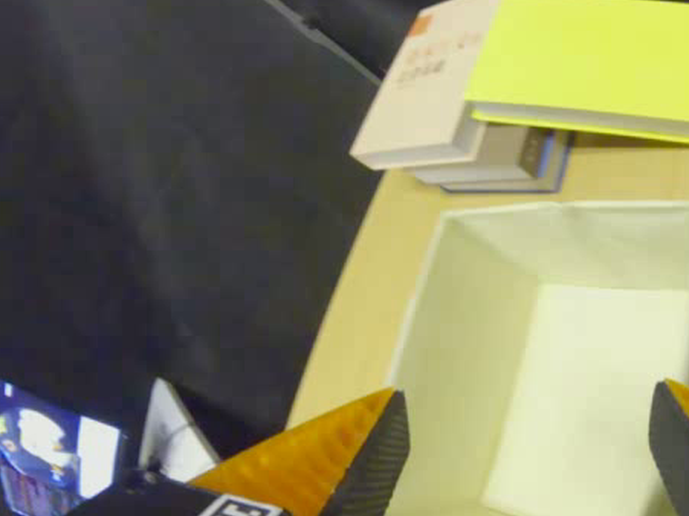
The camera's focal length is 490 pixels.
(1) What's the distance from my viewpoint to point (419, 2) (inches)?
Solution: 25.8 in.
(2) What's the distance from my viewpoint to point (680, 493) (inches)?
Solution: 3.7 in.
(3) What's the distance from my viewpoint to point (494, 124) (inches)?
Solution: 17.2 in.
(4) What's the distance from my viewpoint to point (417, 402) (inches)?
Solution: 13.1 in.
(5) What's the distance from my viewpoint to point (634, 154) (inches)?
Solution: 15.6 in.
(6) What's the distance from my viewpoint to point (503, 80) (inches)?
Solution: 16.0 in.
